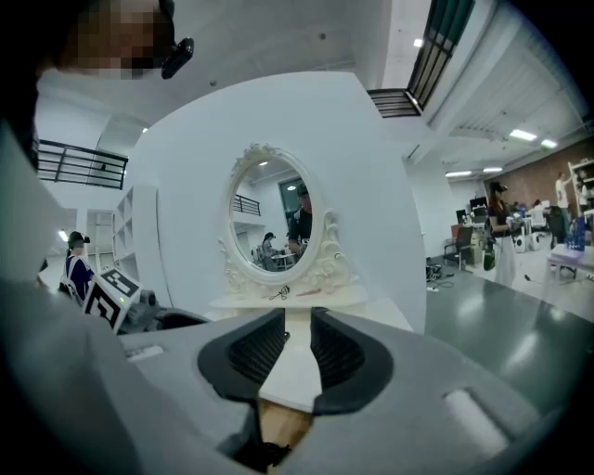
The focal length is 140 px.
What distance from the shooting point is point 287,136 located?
2.059ft

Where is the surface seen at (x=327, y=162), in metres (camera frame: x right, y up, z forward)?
(0.133, 0.342, 0.586)

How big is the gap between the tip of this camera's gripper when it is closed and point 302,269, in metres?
0.505

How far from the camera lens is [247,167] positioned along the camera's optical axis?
0.675 m

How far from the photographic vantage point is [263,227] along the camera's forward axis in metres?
0.725

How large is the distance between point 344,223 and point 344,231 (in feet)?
0.117

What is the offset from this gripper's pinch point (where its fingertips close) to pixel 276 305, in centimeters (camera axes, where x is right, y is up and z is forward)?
(-8.1, -22.1, 41.6)

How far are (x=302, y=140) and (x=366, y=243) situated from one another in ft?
1.892

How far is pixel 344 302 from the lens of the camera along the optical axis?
17.12 inches

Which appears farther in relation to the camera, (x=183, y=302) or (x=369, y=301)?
(x=183, y=302)

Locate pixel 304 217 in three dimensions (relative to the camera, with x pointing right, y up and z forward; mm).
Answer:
(31, 91, 631)

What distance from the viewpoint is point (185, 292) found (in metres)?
0.863

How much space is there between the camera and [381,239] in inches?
21.26

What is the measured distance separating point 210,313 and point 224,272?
0.304 meters

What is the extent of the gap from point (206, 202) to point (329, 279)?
0.843m

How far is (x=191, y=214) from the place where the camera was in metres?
0.824

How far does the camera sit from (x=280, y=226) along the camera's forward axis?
69.2 cm

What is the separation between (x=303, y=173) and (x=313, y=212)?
186mm

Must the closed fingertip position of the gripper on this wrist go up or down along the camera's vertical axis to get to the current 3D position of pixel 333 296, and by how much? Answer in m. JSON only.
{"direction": "down", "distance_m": 0.173}

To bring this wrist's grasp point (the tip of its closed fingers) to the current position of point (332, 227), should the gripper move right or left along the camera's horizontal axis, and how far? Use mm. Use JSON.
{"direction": "right", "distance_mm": 149}

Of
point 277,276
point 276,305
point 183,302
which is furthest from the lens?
point 183,302

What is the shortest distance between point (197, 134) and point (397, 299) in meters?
1.715

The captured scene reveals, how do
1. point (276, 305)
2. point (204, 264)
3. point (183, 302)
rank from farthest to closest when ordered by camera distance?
point (183, 302)
point (204, 264)
point (276, 305)

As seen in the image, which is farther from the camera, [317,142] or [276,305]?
[317,142]

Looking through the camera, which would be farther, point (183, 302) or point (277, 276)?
point (183, 302)

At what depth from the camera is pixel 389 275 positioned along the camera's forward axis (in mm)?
531

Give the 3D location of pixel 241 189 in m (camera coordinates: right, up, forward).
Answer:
(-0.320, 0.272, 0.738)
